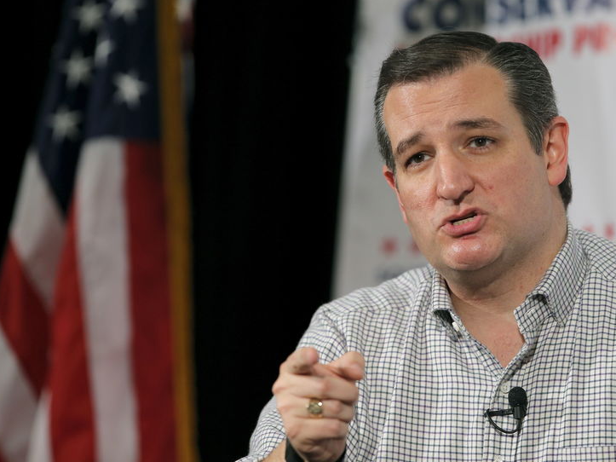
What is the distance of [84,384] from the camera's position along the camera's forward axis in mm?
6297

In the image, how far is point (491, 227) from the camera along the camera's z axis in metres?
3.54

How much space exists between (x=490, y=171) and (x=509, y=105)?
194mm

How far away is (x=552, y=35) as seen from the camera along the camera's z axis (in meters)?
5.07

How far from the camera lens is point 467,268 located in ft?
11.7

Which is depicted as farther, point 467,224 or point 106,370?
point 106,370

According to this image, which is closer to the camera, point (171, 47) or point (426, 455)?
point (426, 455)

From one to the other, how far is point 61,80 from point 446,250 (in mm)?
3568

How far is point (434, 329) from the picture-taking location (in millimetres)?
3743

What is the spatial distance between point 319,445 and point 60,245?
3.98 meters

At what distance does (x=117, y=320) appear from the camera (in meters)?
6.40

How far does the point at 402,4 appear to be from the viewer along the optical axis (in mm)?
5968

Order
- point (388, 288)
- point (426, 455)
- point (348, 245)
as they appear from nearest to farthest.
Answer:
point (426, 455) → point (388, 288) → point (348, 245)

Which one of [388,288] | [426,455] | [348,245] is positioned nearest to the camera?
[426,455]

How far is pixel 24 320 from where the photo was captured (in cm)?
670

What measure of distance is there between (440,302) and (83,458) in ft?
9.11

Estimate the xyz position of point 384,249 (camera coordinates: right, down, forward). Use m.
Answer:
(0.24, 0.06, 5.93)

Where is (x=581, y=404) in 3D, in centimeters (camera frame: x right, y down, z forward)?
(49, 31, 332)

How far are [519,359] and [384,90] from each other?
76 centimetres

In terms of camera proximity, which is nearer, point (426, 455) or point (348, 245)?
point (426, 455)

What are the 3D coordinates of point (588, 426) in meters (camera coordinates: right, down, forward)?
(0.49, 0.34, 3.26)

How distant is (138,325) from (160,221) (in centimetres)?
39

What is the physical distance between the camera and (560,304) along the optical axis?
3548mm
